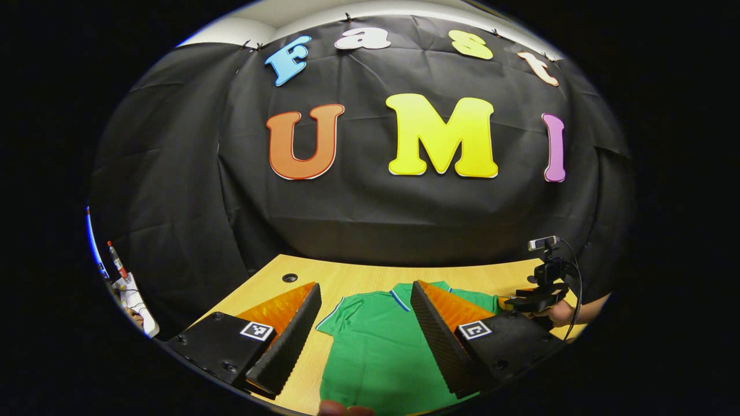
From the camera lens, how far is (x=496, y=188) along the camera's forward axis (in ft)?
1.511

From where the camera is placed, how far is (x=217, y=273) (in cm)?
55.4

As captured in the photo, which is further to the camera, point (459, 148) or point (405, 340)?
point (459, 148)

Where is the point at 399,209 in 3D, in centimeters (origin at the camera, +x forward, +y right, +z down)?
(53.6, 8.8, -0.7)

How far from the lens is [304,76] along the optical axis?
50.4 centimetres

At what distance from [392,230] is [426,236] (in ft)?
0.347

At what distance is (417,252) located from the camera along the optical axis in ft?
1.864

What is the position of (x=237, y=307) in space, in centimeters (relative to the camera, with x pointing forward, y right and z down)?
(35.1, -36.9, 30.6)

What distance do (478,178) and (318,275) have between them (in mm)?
603

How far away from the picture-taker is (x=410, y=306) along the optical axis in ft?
1.288

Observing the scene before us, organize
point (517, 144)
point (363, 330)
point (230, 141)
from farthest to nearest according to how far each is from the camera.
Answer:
1. point (230, 141)
2. point (517, 144)
3. point (363, 330)

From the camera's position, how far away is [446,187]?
494 millimetres

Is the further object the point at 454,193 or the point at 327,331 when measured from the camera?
the point at 454,193

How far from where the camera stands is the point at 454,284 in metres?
0.460

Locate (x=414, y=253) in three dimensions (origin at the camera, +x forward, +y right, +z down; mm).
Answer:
(572, 148, 154)

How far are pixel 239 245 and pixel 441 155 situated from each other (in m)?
0.868

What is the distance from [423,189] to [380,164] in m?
0.150

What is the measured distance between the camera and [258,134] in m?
0.568

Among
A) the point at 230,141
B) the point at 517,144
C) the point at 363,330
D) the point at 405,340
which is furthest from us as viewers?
the point at 230,141

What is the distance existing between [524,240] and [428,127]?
557 mm

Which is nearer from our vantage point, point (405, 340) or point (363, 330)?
point (405, 340)

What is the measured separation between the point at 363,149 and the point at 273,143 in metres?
0.348

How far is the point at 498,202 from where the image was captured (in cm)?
46.5
